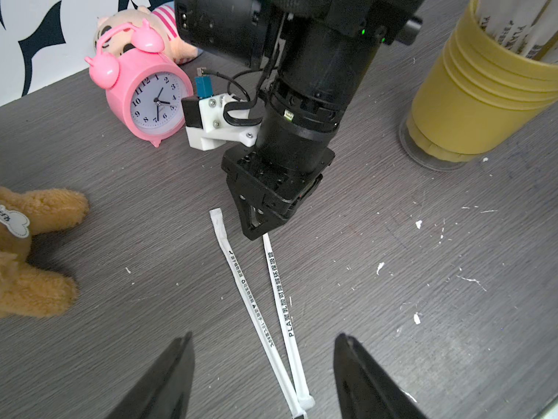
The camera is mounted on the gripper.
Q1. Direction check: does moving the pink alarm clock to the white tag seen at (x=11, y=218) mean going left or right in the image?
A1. left

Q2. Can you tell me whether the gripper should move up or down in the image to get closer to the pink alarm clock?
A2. up

